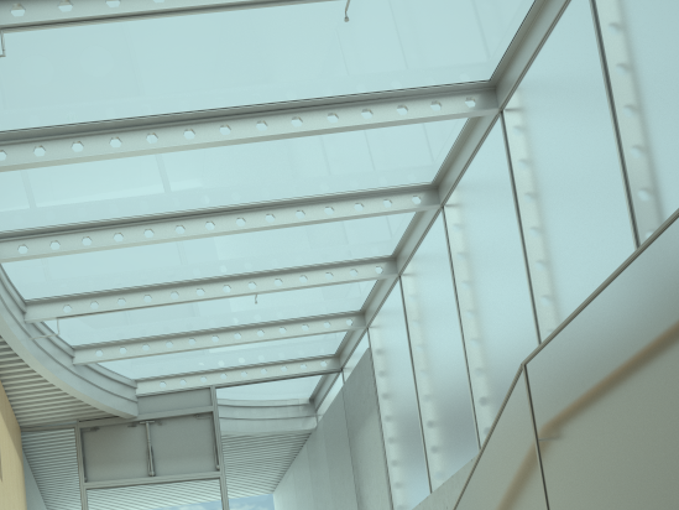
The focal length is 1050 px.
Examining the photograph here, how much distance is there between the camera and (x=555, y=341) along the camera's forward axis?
15.6ft

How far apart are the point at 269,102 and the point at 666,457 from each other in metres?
5.93

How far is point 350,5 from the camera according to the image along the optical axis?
8270mm

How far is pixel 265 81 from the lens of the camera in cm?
887

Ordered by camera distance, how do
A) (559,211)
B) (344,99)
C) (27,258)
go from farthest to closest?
(27,258), (344,99), (559,211)

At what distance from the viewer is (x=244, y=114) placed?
362 inches

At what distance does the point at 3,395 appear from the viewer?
41.0 feet

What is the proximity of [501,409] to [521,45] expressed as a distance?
4572mm

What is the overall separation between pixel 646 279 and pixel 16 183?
6671 millimetres

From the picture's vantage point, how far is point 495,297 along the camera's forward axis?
32.2ft

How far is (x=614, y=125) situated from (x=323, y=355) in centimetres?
861

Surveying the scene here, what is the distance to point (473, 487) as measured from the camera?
5.75 m

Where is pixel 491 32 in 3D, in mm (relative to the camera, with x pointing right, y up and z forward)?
(1144, 1611, 9028)

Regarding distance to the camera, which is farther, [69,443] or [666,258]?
[69,443]

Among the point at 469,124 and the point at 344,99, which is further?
the point at 469,124

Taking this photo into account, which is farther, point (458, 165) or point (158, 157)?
point (458, 165)

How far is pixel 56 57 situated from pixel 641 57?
3.93 meters

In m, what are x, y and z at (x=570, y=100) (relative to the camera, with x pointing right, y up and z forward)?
(1.65, 1.03, 8.39)

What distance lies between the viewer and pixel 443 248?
36.8ft

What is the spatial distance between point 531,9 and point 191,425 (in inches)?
323

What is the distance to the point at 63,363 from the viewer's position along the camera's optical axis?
12.9m

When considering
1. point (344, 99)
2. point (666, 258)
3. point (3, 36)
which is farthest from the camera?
point (344, 99)

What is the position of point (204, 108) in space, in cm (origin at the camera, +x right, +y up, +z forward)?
(-109, 112, 901)
